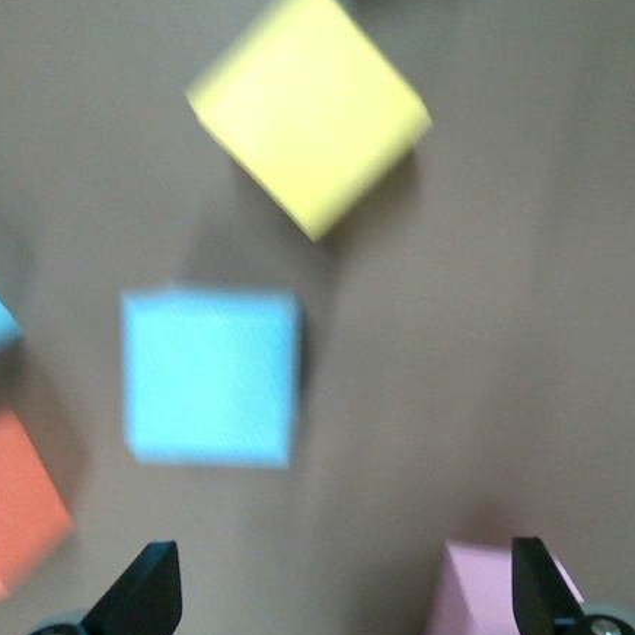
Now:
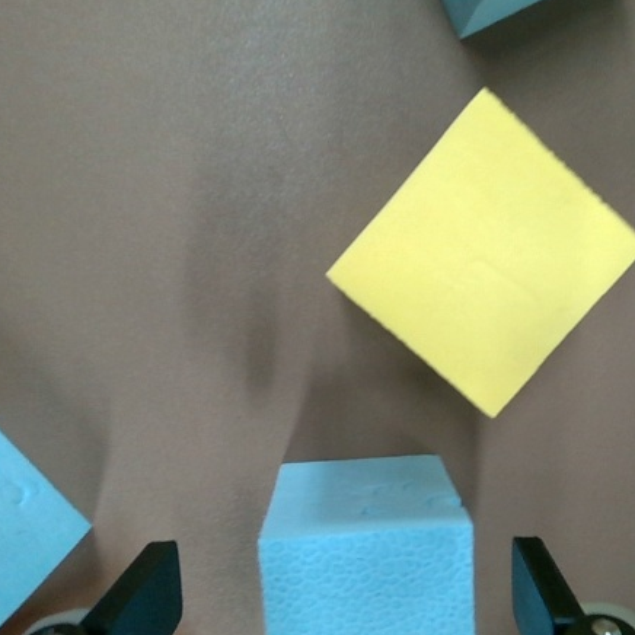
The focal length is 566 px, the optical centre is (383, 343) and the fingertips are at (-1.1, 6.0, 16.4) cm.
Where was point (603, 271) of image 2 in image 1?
[392, 126]
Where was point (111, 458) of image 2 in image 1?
[37, 269]
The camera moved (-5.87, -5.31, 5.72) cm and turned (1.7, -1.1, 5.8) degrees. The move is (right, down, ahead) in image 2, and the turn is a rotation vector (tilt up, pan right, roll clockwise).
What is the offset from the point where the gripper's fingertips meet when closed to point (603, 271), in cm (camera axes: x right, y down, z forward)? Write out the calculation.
Match in image 1: (392, 126)
Lens distortion: small
Without the rotation = (392, 126) rotated by (-1.7, 1.1, -5.8) degrees = (382, 145)
Disparity in x = 382 - 603 = -221 px
Pixels from centre = 382 - 383 = -1 px
Depth = (focal length × move right - pixels from centre × move ahead) / disparity = (566 × (-5.87) - (-1) × 5.72) / (-221) = (-3322.42 - (-5.72)) / (-221) = -3316.7 / (-221) = 15.0 cm
Right of the camera = (x - centre x) × depth / focal length = (603 - 383) × 15.0 / 566 = 5.8 cm
Down from the camera = (y - centre y) × depth / focal length = (271 - 343) × 15.0 / 566 = -1.9 cm
Offset = (right, down, depth) - fingertips = (5.8, -1.9, 15.0) - (-1.1, 6.0, 16.4) = (6.9, -7.9, -1.4) cm
Between the fingers? no
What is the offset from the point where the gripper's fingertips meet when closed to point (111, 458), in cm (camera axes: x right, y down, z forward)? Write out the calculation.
Match in image 1: (37, 269)
Lens distortion: small
Without the rotation = (37, 269) rotated by (-1.7, 1.1, -5.8) degrees = (48, 321)
Disparity in y = 321 - 458 = -137 px
Pixels from centre = 321 - 343 = -22 px
Depth = (focal length × move down - pixels from centre × move ahead) / disparity = (566 × (-5.31) - (-22) × 5.72) / (-137) = (-3005.46 - (-125.84)) / (-137) = -2879.62 / (-137) = 21.0 cm
Right of the camera = (x - centre x) × depth / focal length = (111 - 383) × 21.0 / 566 = -10.1 cm
Down from the camera = (y - centre y) × depth / focal length = (458 - 343) × 21.0 / 566 = 4.3 cm
Offset = (right, down, depth) - fingertips = (-10.1, 4.3, 21.0) - (-1.1, 6.0, 16.4) = (-9.0, -1.7, 4.6) cm
Between the fingers? no
